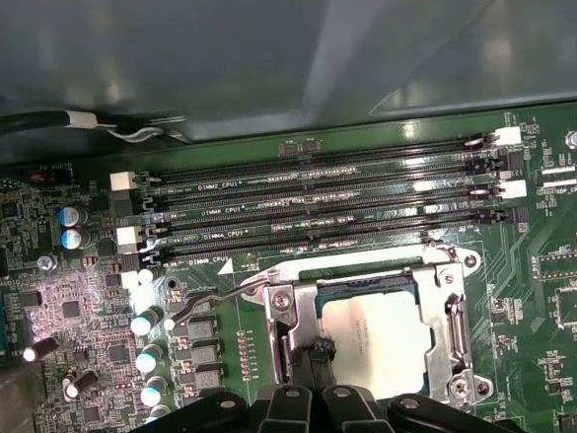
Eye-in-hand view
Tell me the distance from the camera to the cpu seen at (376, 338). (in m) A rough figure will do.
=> 0.16
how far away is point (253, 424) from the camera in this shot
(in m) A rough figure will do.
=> 0.09
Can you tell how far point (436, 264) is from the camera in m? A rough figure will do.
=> 0.16
